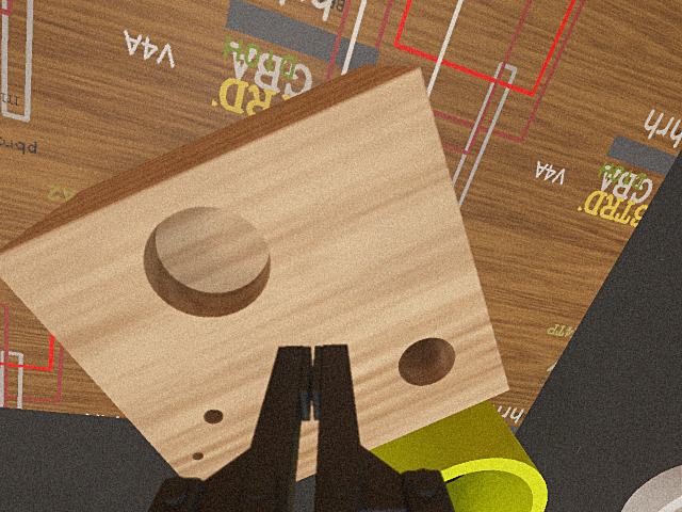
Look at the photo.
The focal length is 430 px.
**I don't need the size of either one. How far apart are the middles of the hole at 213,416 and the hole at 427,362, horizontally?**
7.8 cm

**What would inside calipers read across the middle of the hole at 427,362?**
2.2 cm

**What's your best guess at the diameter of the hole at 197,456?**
0.4 cm

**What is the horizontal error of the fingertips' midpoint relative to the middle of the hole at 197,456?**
7.0 cm

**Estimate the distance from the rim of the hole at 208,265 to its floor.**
1.6 cm

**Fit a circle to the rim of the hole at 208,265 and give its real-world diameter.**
3.6 cm

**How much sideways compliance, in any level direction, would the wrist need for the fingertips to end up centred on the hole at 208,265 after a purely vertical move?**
3.5 cm

